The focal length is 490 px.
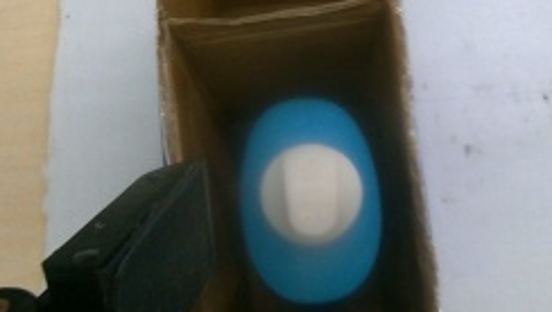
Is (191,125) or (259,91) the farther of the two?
(259,91)

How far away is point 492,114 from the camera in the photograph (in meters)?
0.353

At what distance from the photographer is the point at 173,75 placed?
0.209 metres

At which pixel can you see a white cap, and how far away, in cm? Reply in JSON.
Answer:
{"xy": [311, 197], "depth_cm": 16.9}

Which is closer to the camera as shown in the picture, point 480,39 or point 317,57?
point 317,57

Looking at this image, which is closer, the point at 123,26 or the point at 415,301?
the point at 415,301

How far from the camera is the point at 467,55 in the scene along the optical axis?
1.197 feet

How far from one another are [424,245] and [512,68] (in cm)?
24.0

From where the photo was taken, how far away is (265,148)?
7.82 inches

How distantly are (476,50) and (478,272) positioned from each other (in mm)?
169

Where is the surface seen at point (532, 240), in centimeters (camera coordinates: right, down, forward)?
(18.5, 6.1, 33.0)

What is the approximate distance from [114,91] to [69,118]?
38 mm

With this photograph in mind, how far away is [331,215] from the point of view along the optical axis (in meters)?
0.166

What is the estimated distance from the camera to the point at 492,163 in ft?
1.130

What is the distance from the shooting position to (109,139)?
38.6 centimetres

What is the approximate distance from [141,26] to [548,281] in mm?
361

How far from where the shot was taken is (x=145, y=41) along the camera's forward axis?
39.9 cm

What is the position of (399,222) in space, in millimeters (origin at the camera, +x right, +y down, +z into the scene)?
(58, 31, 224)
